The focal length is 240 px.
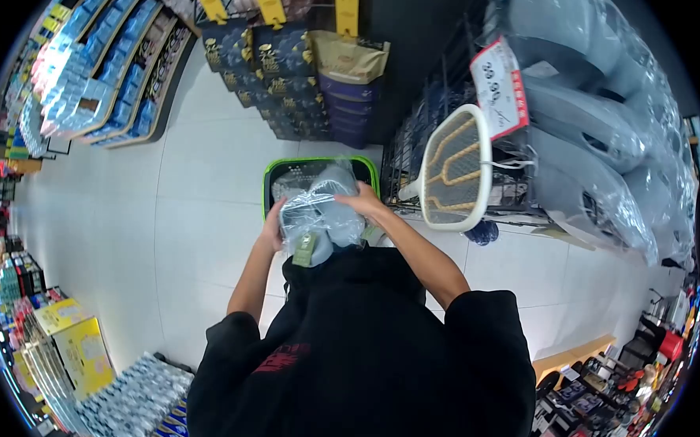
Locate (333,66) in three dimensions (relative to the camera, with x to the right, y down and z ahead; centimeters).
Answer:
(-4.3, -42.5, 57.6)

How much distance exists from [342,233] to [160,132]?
203.6cm

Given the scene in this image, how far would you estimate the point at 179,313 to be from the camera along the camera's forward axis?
62.35 inches

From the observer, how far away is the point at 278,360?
228mm

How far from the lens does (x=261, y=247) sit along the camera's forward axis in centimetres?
55.4

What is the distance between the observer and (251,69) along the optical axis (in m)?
0.544

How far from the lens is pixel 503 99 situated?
23.9cm

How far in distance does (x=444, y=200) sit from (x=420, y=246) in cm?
22.0

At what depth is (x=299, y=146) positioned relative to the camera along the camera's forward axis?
5.019 feet

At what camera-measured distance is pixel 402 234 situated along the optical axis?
48.3 centimetres

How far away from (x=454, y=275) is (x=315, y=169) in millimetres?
485

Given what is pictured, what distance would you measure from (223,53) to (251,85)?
0.189 metres

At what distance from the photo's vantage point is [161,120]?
1459 mm

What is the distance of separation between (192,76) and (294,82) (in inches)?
64.73

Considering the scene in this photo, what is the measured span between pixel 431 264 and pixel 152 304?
244.7 cm

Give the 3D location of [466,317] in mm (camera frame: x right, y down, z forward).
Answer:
(178, 148, 314)

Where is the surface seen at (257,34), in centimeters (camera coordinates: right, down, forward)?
(-23.4, -48.0, 45.7)

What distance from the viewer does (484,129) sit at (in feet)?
0.926
